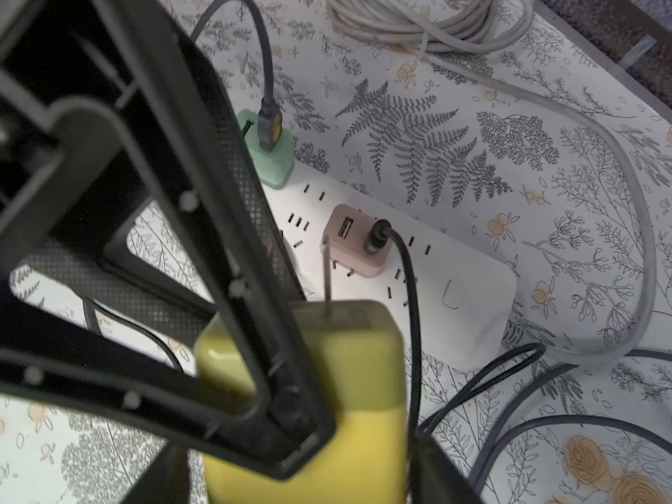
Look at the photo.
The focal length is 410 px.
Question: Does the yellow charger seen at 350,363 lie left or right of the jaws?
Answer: right

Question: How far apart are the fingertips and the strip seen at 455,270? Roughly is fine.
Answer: about 22 centimeters

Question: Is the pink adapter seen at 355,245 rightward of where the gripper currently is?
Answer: yes

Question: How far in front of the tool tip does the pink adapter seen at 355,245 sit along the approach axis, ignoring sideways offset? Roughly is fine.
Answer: about 15 centimeters

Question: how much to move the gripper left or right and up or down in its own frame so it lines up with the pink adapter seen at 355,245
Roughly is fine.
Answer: 3 centimeters to the right; 3 centimeters down

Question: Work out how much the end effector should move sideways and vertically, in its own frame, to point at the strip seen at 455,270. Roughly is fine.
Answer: 11 centimeters to the right; 7 centimeters down

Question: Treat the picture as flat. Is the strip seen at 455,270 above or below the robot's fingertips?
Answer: above

